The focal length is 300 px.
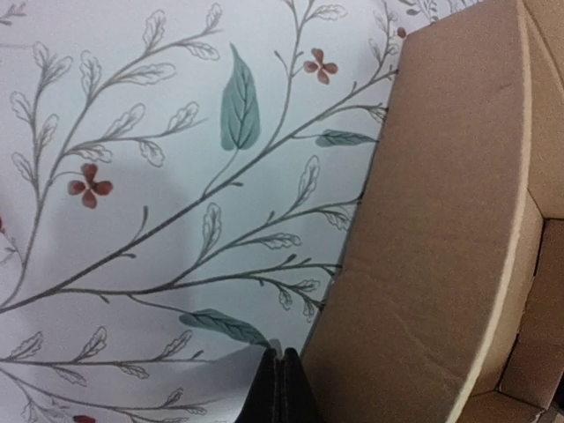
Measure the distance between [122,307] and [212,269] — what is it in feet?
0.099

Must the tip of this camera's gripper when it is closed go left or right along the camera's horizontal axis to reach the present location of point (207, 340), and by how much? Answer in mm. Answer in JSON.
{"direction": "left", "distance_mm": 23}

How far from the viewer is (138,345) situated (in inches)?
3.11

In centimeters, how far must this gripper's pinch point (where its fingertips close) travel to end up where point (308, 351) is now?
1.6

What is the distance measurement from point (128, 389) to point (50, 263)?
47mm

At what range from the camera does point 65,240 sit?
0.227 feet

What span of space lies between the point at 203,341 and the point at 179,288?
20 millimetres

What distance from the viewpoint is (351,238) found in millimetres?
109

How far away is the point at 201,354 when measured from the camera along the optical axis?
0.088m

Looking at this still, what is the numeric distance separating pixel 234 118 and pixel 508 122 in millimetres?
79

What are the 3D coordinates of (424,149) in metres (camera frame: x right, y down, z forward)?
(0.047, -0.019, 0.089)

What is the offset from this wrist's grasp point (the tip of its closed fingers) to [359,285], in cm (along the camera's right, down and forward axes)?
(2.6, -2.7, 0.2)

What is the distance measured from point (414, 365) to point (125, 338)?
82 millimetres

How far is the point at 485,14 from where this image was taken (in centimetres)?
7.4

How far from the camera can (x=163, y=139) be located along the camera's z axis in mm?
80

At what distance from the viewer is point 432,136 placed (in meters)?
0.087

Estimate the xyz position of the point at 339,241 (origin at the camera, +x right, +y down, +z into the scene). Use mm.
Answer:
(22, 13, 109)

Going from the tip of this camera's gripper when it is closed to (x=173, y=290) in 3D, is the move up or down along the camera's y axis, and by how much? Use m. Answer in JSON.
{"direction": "up", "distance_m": 0.028}

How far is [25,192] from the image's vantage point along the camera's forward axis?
0.063m

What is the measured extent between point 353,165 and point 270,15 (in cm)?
6.3

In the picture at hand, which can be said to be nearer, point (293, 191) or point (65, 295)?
point (65, 295)

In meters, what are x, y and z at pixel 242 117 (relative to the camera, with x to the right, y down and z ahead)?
(-0.011, -0.028, 0.090)

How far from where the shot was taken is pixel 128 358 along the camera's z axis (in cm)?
7.8

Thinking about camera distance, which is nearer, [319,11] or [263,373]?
[263,373]
